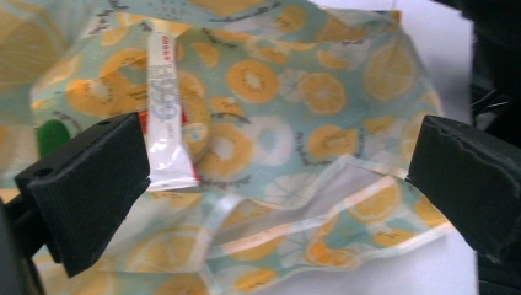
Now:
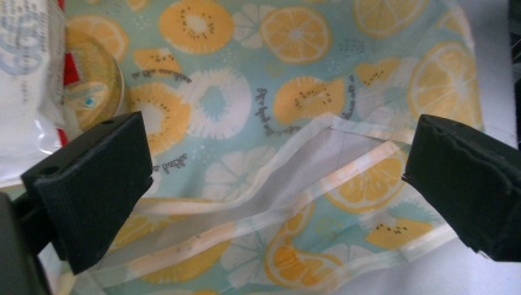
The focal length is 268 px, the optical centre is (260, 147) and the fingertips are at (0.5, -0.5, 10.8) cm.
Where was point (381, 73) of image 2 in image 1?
[381, 126]
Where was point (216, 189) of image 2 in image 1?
[274, 199]
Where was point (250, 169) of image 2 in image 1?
[298, 187]
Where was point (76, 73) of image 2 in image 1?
[185, 116]
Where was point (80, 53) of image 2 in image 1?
[187, 102]
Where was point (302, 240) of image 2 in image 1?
[330, 239]
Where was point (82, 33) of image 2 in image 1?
[186, 87]
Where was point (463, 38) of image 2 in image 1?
[436, 110]
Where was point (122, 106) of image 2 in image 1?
[210, 139]
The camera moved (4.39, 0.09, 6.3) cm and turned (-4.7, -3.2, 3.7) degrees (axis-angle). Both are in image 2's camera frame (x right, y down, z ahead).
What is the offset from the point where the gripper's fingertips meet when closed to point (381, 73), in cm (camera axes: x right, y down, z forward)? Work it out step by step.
In image 1: (381, 126)
Lens distortion: small
With the camera's turn undone = (381, 126) rotated by (4.7, 3.2, -3.7) degrees = (399, 94)
Parallax in y = 94 - 73 = 21 px
Pixels from centre = 94 - 147 = -53 px
Depth = (focal length * move down - pixels from centre * move ahead) / parallax = (268 * 0.09 - (-53) * 6.3) / 21 = (24.12 - (-333.9)) / 21 = 358.02 / 21 = 17.0 cm
Right of the camera = (x - centre x) * depth / focal length = (381 - 260) * 17.0 / 268 = 7.7 cm
Down from the camera = (y - centre y) * depth / focal length = (73 - 147) * 17.0 / 268 = -4.7 cm
Offset = (right, down, depth) - fingertips = (7.7, -4.7, 17.0) - (0.5, -0.5, 10.8) = (7.2, -4.2, 6.2) cm
Between the fingers? no
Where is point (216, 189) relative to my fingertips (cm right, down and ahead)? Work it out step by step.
In image 1: (274, 199)
Lens distortion: small
With the camera's turn undone = (274, 199) rotated by (4.7, 3.2, -3.7) degrees = (291, 175)
Parallax in x = 291 - 216 = 75 px
Pixels from centre = 291 - 260 = 31 px
Depth = (focal length * move right - pixels from centre * move ahead) / parallax = (268 * 4.39 - 31 * 6.3) / 75 = (1176.52 - 195.3) / 75 = 981.22 / 75 = 13.1 cm
Right of the camera = (x - centre x) * depth / focal length = (216 - 260) * 13.1 / 268 = -2.2 cm
Down from the camera = (y - centre y) * depth / focal length = (189 - 147) * 13.1 / 268 = 2.1 cm
Offset = (right, down, depth) - fingertips = (-2.2, 2.1, 13.1) - (0.5, -0.5, 10.8) = (-2.7, 2.6, 2.3) cm
Between the fingers? no
